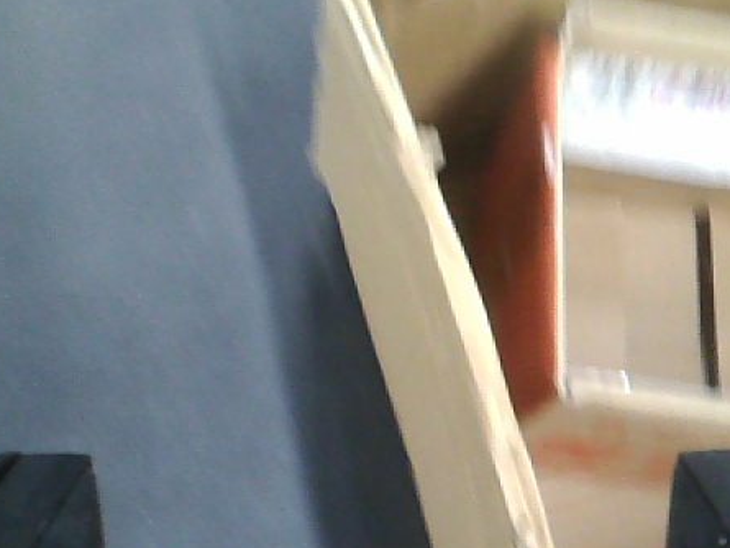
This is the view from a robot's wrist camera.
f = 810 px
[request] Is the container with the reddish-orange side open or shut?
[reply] Open
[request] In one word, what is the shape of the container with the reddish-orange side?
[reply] Rectangular
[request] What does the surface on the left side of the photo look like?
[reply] A plain blue-grey surface
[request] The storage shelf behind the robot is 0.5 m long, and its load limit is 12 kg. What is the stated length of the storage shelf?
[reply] 0.5 m
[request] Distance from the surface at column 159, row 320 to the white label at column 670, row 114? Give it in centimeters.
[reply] 25 centimeters
